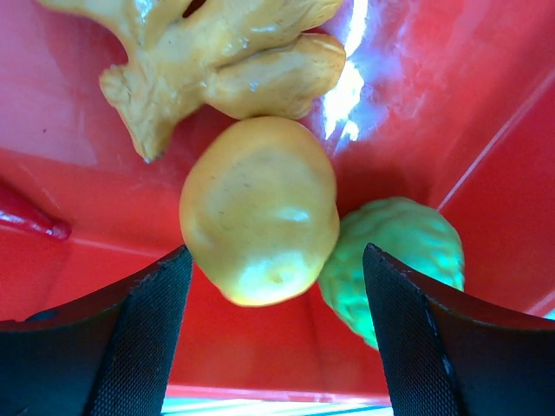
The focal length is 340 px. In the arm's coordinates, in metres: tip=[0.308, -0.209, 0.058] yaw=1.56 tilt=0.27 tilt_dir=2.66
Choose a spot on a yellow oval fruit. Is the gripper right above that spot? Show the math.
Yellow oval fruit: pixel (258, 217)
Spot straight below the gripper: (274, 246)
Offset right in the picture ~ -0.007 m
Offset up in the picture ~ 0.031 m
Picture right, in the arm's axes = (cos(yaw), sin(yaw)) = (cos(1.56), sin(1.56)) = (0.011, 1.000)
Picture up, in the arm's axes = (-sin(yaw), cos(yaw)) = (-1.000, 0.011)
Move = offset right * picture right + offset up * picture up = -0.007 * (0.011, 1.000) + 0.031 * (-1.000, 0.011) = (-0.031, -0.007) m
New position = tip + move = (0.308, -0.209) + (-0.031, -0.007) = (0.277, -0.216) m
Length of the move = sqrt((-0.031)**2 + (-0.007)**2) = 0.032 m
Lined up (within 0.02 m)? 0.032 >= 0.02, so no
